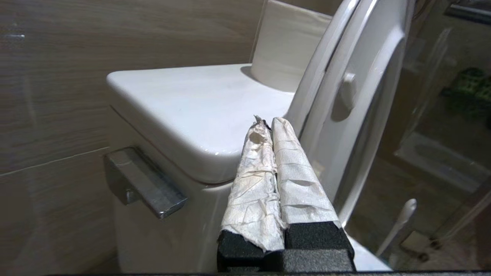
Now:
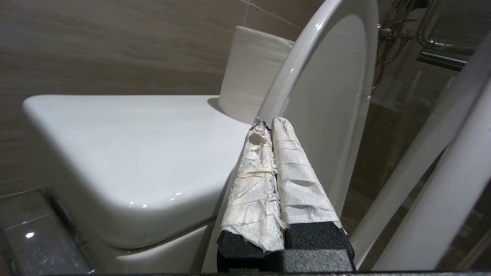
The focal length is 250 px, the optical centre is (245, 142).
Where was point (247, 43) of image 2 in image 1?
[279, 17]
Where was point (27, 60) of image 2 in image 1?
[90, 40]
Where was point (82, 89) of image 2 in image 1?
[130, 62]
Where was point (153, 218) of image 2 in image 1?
[224, 163]
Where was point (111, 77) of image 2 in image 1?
[152, 50]
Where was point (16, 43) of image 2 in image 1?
[82, 25]
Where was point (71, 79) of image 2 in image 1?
[122, 54]
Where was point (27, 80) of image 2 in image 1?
[91, 57]
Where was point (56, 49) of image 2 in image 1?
[111, 28]
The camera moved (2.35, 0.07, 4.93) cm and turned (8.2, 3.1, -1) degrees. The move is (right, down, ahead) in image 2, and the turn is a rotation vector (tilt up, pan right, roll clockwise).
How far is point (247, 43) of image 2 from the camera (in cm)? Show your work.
In image 1: (279, 17)
Lens distortion: small
With the camera's turn undone = (279, 17) rotated by (-8.2, -3.1, 1) degrees = (265, 60)
Shift in x = 265 - 247 = 18 px
Pixels from centre = 265 - 245 = 20 px
Depth = (focal length × move right - pixels from centre × move ahead) / shift = (250 × 2.35 - 20 × 4.93) / 18 = (587.5 - 98.6) / 18 = 488.9 / 18 = 27.2 cm
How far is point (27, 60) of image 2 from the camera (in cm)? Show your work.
In image 1: (90, 40)
Lens distortion: small
With the camera's turn undone = (90, 40) rotated by (-8.2, -3.1, 1) degrees = (80, 74)
Shift in x = 80 - 27 = 53 px
Pixels from centre = 80 - 245 = -165 px
Depth = (focal length × move right - pixels from centre × move ahead) / shift = (250 × 2.35 - (-165) × 4.93) / 53 = (587.5 - (-813.45)) / 53 = 1400.95 / 53 = 26.4 cm
